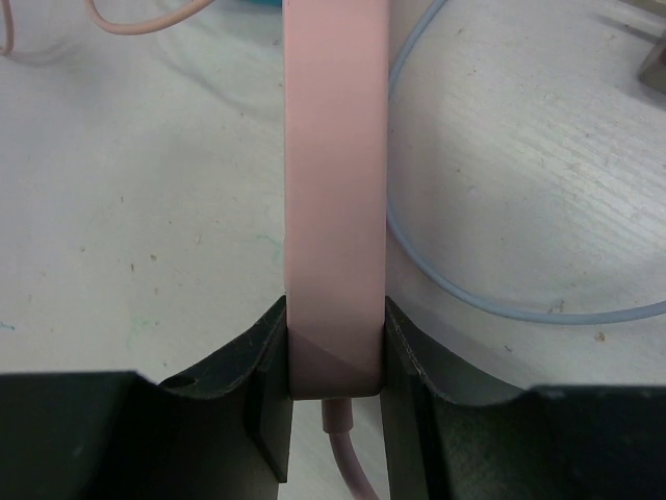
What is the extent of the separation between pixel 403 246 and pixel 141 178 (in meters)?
0.129

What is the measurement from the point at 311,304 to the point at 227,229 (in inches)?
3.08

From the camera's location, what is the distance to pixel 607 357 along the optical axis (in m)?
0.125

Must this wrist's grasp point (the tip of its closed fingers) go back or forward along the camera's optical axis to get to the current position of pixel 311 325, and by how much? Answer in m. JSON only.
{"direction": "back", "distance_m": 0.036}

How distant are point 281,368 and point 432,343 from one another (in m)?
0.040

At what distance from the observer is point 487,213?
5.29 inches

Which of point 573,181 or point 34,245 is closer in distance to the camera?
point 573,181

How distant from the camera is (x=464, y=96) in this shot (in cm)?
13.3

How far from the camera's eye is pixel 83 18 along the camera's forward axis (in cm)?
19.4

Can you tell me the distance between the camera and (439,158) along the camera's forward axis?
13.8 cm

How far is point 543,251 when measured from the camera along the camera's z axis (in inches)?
5.08

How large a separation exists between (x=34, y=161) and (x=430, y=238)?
21.6 centimetres

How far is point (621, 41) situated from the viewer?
0.379 ft

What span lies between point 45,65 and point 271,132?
14.2 cm

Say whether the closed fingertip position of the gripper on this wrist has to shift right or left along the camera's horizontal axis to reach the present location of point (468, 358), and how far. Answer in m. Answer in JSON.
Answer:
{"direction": "right", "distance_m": 0.046}

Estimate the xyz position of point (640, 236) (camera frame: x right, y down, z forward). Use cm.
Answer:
(8.8, -0.6, 11.9)

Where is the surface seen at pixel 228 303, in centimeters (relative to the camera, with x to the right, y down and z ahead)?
(-4.9, 2.1, 17.9)

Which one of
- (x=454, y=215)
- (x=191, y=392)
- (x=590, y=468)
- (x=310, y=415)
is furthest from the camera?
(x=310, y=415)

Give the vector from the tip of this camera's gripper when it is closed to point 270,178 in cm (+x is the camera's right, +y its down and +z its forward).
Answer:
(-2.7, -4.9, 1.5)

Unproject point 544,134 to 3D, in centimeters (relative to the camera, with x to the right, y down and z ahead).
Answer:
(6.3, -3.8, 12.6)

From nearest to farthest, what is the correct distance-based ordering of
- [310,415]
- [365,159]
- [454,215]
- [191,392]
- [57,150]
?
[191,392]
[365,159]
[454,215]
[310,415]
[57,150]

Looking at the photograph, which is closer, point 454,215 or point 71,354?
point 454,215

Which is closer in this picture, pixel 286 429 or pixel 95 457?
pixel 95 457

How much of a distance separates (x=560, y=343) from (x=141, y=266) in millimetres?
181

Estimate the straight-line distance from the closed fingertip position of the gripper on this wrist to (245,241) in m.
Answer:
0.051

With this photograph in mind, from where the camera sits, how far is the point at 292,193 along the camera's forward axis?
112 mm

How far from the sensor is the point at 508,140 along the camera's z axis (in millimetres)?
130
